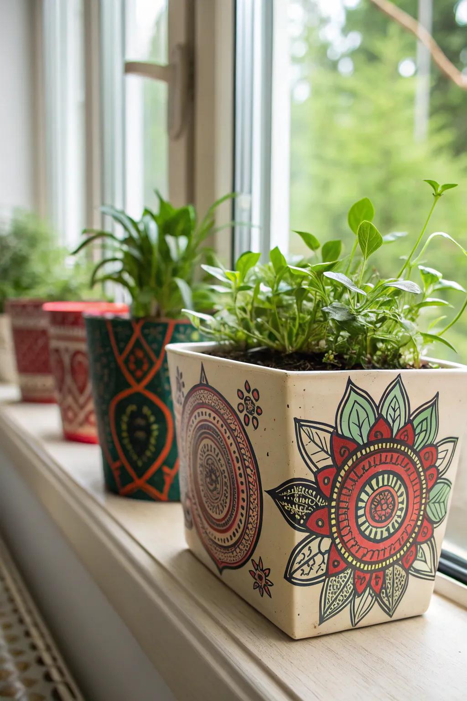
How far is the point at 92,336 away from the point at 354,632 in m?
0.40

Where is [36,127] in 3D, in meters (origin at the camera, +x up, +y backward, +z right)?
(0.64, -1.77, -0.57)

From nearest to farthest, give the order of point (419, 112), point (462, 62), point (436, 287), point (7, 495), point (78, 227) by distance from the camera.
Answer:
point (436, 287), point (462, 62), point (419, 112), point (7, 495), point (78, 227)

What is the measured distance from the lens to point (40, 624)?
82 cm

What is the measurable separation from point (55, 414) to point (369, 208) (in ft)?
2.71

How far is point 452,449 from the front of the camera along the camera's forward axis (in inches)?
15.8

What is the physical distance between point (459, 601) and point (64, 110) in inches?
60.6

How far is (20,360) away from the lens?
117cm

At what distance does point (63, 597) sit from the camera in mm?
777

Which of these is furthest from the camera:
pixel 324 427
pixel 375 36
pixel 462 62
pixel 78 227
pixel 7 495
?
pixel 78 227

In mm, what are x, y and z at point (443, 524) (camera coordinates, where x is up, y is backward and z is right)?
(-117, -412, 141)

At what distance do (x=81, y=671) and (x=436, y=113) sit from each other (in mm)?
703

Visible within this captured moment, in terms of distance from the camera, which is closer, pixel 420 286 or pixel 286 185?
pixel 420 286

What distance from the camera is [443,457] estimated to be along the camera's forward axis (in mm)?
400

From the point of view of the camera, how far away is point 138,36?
1148mm

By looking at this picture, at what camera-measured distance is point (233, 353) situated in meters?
0.50

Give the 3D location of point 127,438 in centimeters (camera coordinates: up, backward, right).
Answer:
(-9, -64, -11)

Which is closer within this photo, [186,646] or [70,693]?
[186,646]

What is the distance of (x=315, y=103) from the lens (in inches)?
34.2

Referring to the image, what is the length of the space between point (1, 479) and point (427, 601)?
91 cm

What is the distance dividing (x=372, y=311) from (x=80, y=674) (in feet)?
1.86

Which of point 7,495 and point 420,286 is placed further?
point 7,495

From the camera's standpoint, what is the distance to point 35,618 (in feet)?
2.75
